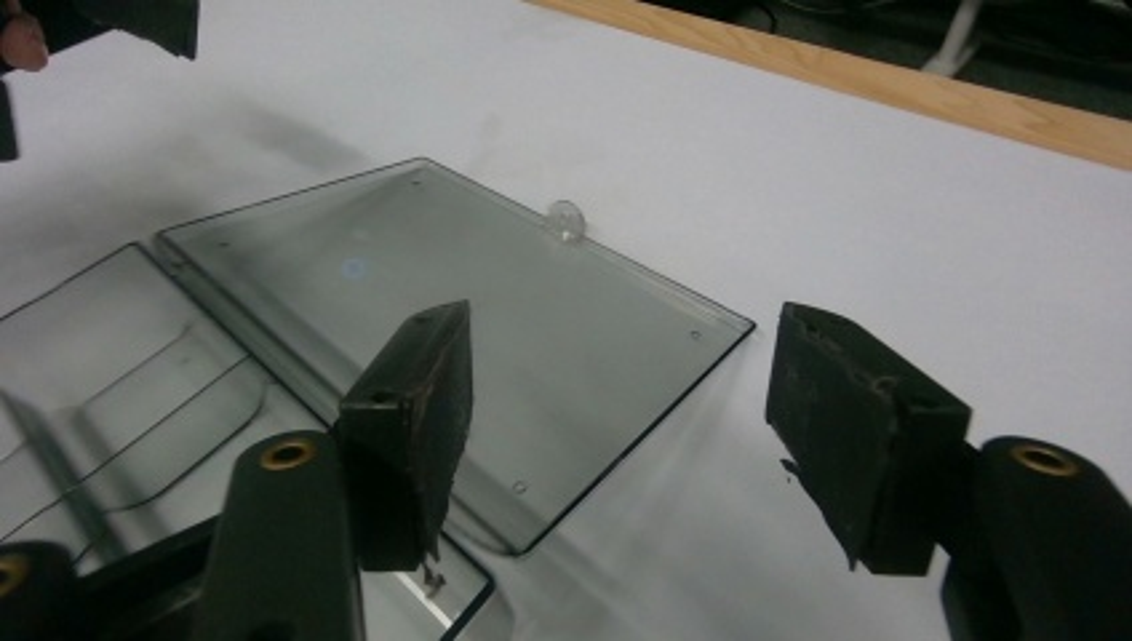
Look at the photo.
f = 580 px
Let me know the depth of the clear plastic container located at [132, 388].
217 mm

